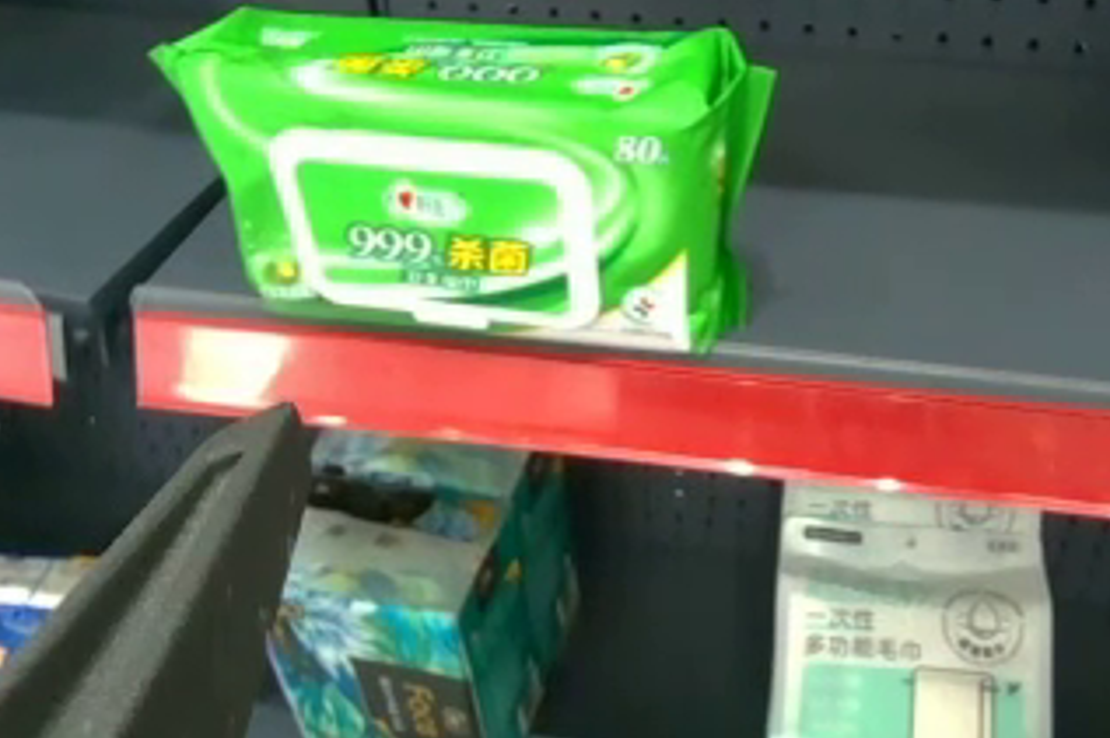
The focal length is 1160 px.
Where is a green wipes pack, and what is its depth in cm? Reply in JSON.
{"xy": [484, 173], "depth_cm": 36.8}
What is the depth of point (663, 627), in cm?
80.5
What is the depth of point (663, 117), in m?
0.357
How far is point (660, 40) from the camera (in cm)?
39.6
